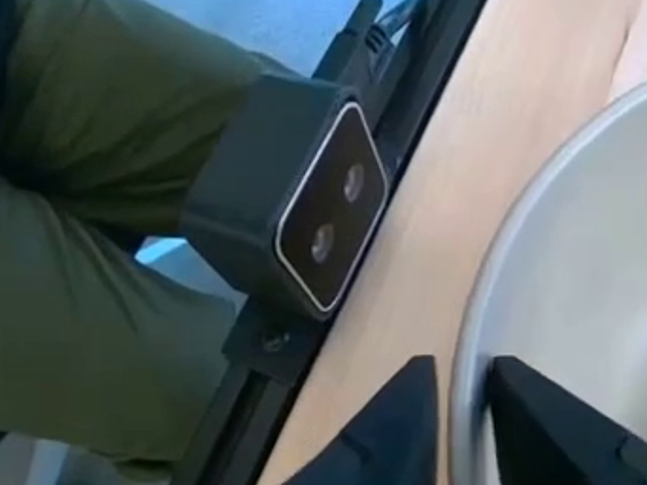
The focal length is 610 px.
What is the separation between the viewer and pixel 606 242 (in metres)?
0.118

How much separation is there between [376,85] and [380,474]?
141mm

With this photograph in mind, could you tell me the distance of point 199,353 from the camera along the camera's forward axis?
502 millimetres

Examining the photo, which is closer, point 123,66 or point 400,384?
point 400,384

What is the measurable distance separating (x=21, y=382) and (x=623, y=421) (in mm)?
453

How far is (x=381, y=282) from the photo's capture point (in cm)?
18.0

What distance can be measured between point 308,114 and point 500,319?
7.0 centimetres

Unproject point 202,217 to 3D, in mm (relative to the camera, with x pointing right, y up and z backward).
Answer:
(-26, 5, -144)

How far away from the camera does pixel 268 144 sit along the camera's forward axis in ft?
0.479

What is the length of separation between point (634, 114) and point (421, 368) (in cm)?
6.1

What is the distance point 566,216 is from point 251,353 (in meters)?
0.097

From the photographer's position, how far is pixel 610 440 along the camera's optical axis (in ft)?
0.219

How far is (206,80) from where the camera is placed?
0.552 metres

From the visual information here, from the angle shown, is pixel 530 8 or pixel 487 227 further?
pixel 530 8

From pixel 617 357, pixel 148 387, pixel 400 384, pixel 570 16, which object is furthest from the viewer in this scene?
pixel 148 387

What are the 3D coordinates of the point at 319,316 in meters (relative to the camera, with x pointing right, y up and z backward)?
(0.000, -0.019, -0.160)

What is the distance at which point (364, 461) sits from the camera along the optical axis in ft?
0.216

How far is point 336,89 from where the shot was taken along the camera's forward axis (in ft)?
0.479

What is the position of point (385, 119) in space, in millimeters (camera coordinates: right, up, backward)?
(21, 39, -199)

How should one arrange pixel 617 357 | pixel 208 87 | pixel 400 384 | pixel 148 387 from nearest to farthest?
pixel 400 384 < pixel 617 357 < pixel 148 387 < pixel 208 87

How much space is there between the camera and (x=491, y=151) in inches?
7.56

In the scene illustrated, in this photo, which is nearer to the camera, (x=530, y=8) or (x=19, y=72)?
(x=530, y=8)

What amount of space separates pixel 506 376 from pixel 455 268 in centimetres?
8.8
